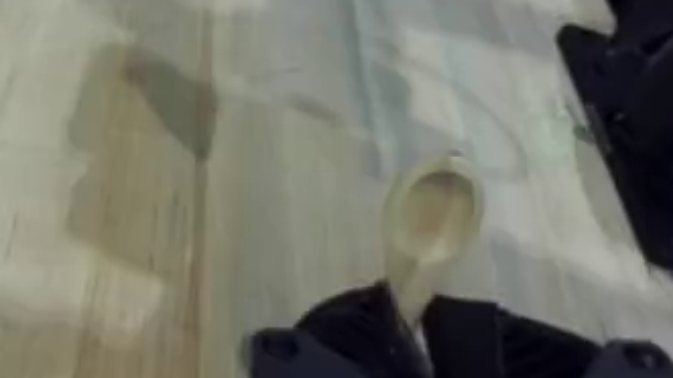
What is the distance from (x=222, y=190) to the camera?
0.327m

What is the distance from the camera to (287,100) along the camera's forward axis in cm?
38.6

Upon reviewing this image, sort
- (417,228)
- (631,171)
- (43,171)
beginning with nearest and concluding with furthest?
1. (417,228)
2. (43,171)
3. (631,171)

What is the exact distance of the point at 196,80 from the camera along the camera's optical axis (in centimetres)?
36.7

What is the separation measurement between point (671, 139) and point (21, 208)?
360 millimetres

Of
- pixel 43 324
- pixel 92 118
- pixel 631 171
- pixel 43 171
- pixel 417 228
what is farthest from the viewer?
pixel 631 171

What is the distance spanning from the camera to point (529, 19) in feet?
1.802

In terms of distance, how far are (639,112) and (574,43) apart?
0.297ft

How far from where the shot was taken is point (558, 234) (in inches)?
15.90

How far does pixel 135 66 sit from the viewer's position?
0.355 metres

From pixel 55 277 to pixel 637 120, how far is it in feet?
1.155

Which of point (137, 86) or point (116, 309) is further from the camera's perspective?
point (137, 86)

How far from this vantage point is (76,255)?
27.4 centimetres

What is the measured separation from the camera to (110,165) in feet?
1.014

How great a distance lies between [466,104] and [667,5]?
0.203 meters

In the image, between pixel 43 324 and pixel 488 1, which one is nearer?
pixel 43 324

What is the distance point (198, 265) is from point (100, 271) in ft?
0.131

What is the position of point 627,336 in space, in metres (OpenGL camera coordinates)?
(0.139, -0.072, -0.375)

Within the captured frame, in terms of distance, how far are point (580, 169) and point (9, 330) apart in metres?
0.333

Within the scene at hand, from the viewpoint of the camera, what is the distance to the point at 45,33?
0.344 metres

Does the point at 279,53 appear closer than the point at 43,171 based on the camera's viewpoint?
No

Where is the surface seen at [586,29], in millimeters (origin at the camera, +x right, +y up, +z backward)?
(171, 109, -554)

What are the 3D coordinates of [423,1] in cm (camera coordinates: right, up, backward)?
(5.5, 12.2, -50.9)
